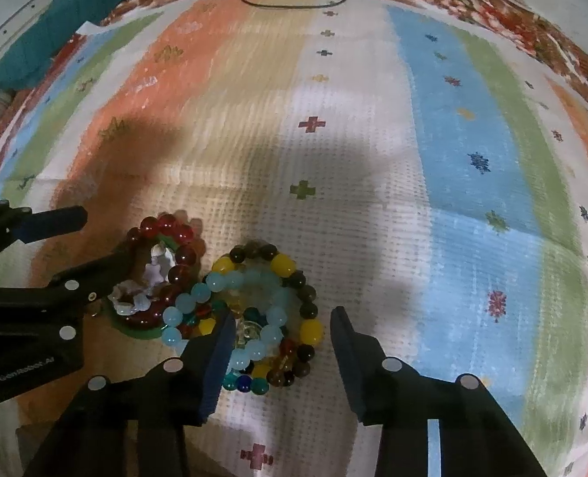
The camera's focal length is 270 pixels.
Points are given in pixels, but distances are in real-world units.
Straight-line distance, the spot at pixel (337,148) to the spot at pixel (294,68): 109 mm.
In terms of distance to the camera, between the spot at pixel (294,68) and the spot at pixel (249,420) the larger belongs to the spot at pixel (294,68).
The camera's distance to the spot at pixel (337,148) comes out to 180 mm.
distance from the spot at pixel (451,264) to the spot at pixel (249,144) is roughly 161 mm
